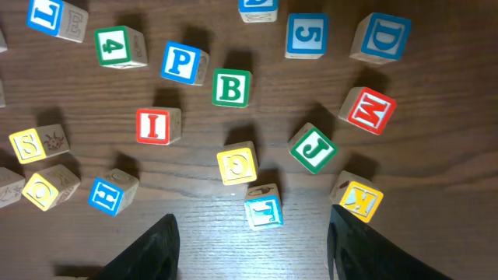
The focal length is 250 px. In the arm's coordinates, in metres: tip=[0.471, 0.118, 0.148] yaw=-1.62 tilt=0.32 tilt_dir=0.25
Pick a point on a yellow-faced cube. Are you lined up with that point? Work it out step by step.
Yellow-faced cube: at (237, 160)
Where the gripper would land: (262, 155)
Error right in the picture ≈ -0.021 m
Error up in the picture ≈ 0.001 m
Picture right, in the arm's axes = (cos(yaw), sin(yaw)) = (cos(-1.62), sin(-1.62)) = (-0.049, -0.999)
Picture up, in the arm's axes = (-sin(yaw), cos(yaw)) = (0.999, -0.049)
Move = error right · picture right + error up · picture up = -0.021 · (-0.049, -0.999) + 0.001 · (0.999, -0.049) = (0.002, 0.021) m
New position = tip + move = (0.471, 0.118) + (0.002, 0.021) = (0.473, 0.139) m
Distance to move = √(0.002² + 0.021²) = 0.021 m
Lined up (within 0.02 m)? 0.021 ≥ 0.02, so no
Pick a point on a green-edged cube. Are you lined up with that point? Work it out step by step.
Green-edged cube: at (230, 80)
Where the gripper would land: (262, 155)
Error right in the picture ≈ -0.026 m
Error up in the picture ≈ 0.069 m
Picture right, in the arm's axes = (cos(yaw), sin(yaw)) = (cos(-1.62), sin(-1.62)) = (-0.049, -0.999)
Picture up, in the arm's axes = (-sin(yaw), cos(yaw)) = (0.999, -0.049)
Move = error right · picture right + error up · picture up = -0.026 · (-0.049, -0.999) + 0.069 · (0.999, -0.049) = (0.070, 0.023) m
New position = tip + move = (0.471, 0.118) + (0.070, 0.023) = (0.541, 0.141) m
Distance to move = √(0.070² + 0.023²) = 0.074 m
Lined up (within 0.02 m)? 0.074 ≥ 0.02, so no
